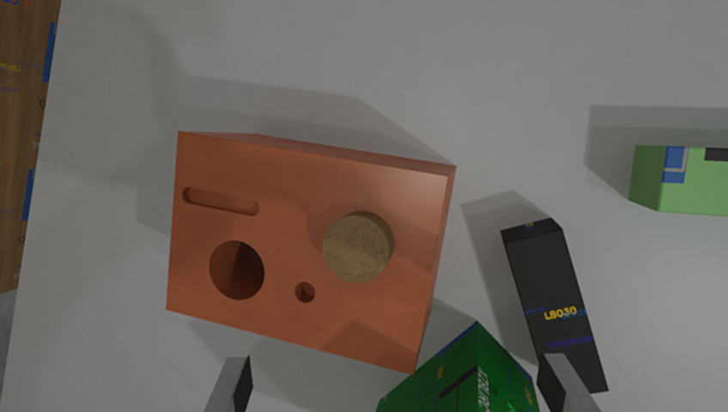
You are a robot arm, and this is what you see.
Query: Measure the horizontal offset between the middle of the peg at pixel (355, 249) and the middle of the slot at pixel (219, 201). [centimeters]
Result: 8 centimetres.
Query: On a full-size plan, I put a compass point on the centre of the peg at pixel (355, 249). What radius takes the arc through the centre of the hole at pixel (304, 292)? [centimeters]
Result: 4 centimetres.
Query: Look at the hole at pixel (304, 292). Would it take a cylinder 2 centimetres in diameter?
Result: No.
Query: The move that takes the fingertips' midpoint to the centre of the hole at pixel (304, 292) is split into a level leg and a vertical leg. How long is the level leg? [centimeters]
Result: 6 centimetres.
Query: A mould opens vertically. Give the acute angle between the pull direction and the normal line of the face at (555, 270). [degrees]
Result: 0°.
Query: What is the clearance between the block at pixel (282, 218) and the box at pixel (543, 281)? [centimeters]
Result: 3 centimetres.
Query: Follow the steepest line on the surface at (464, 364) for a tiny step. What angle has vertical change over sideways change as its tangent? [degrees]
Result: 90°.
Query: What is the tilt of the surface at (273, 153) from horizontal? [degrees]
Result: 0°.
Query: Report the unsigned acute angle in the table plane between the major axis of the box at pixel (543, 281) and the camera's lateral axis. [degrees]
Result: 72°.
